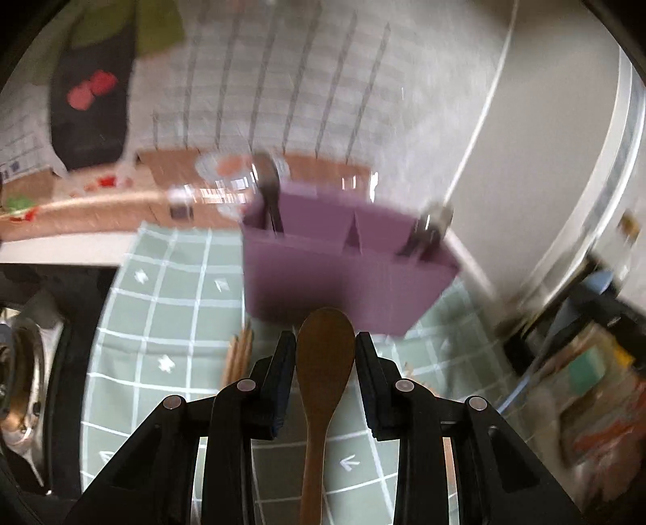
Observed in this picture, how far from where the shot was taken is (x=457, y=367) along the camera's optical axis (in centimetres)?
24.4

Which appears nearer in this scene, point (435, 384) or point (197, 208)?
point (435, 384)

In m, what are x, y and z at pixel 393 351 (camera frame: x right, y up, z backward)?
(0.072, -0.082, -0.244)

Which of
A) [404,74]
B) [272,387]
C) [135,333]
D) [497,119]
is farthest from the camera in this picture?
[497,119]

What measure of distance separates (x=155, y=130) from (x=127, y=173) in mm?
72

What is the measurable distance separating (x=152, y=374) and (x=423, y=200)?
1.369 ft

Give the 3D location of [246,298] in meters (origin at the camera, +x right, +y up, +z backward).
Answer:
(-0.073, -0.024, -0.224)

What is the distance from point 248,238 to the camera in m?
0.169

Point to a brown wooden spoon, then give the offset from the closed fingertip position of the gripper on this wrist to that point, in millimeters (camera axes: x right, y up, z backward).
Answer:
(323,364), offset (0, -10, 13)

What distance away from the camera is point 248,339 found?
216 mm

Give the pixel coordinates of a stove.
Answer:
[24, 364]

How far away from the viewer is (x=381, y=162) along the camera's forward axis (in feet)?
1.000

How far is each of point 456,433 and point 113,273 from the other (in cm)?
33.5

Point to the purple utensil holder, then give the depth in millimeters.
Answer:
(343, 279), 193 millimeters

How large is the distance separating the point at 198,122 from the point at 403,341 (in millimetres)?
341

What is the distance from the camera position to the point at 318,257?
17.8cm

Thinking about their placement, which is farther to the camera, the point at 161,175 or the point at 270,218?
the point at 161,175

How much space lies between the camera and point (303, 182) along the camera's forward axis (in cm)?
30.6

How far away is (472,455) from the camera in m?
0.045

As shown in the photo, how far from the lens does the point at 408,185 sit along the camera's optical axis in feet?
1.106
